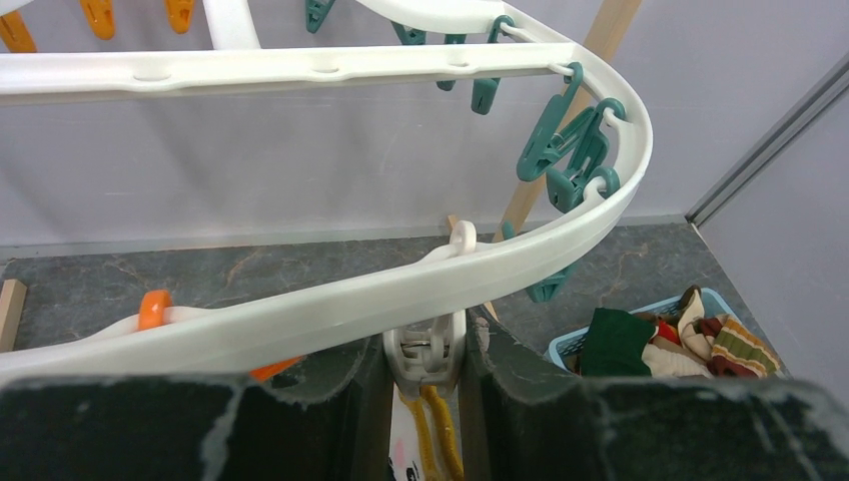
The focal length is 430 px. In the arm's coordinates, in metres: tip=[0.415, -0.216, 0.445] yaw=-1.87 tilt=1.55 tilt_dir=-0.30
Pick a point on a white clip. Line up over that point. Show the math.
White clip: at (426, 353)
Spot straight below the gripper: (425, 296)
Error right in the picture ≈ -0.003 m
Error up in the picture ≈ -0.028 m
Picture right, in the arm's axes = (cos(yaw), sin(yaw)) = (cos(-1.87), sin(-1.87)) = (-0.295, -0.956)
Picture up, in the arm's axes = (-sin(yaw), cos(yaw)) = (0.956, -0.295)
Move = error right × picture right + error up × picture up = -0.003 × (-0.295, -0.956) + (-0.028) × (0.956, -0.295) = (-0.026, 0.011) m
Target = tip + move = (0.415, -0.216) + (-0.026, 0.011) = (0.389, -0.205) m
Distance to move = √((-0.026)² + 0.011²) = 0.028 m
Lined up to begin with (within 0.02 m)? 0.028 ≥ 0.02, so no
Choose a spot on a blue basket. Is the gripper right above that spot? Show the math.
Blue basket: at (567, 345)
Spot straight below the gripper: (425, 296)
Error right in the picture ≈ 0.234 m
Error up in the picture ≈ 0.159 m (measured parallel to the ground, though from here the point appears below the landing spot)
Picture right, in the arm's axes = (cos(yaw), sin(yaw)) = (cos(-1.87), sin(-1.87)) = (-0.295, -0.956)
Picture up, in the arm's axes = (-sin(yaw), cos(yaw)) = (0.956, -0.295)
Move = error right × picture right + error up × picture up = 0.234 × (-0.295, -0.956) + 0.159 × (0.956, -0.295) = (0.083, -0.271) m
Target = tip + move = (0.415, -0.216) + (0.083, -0.271) = (0.498, -0.487) m
Distance to move = √(0.083² + (-0.271)²) = 0.283 m
Lined up (within 0.02 m)? 0.283 ≥ 0.02, so no
